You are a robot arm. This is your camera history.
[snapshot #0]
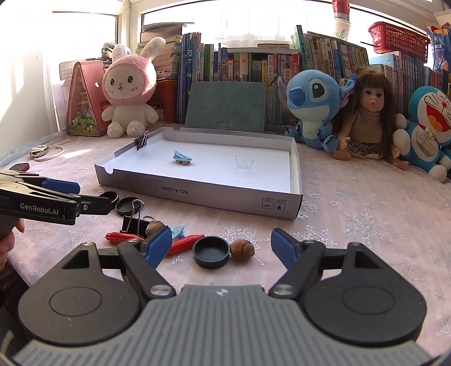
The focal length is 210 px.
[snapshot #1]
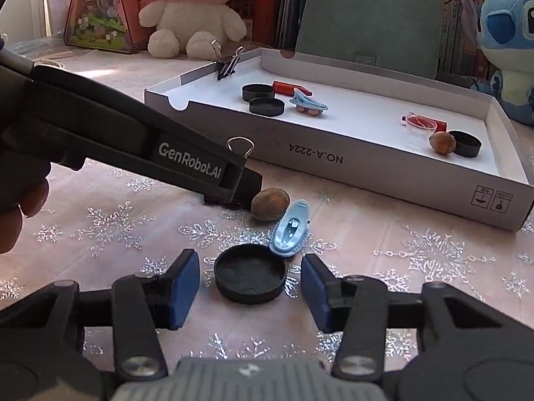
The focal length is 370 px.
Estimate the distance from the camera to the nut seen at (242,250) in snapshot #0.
17.9 centimetres
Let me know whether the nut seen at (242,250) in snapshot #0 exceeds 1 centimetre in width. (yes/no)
Yes
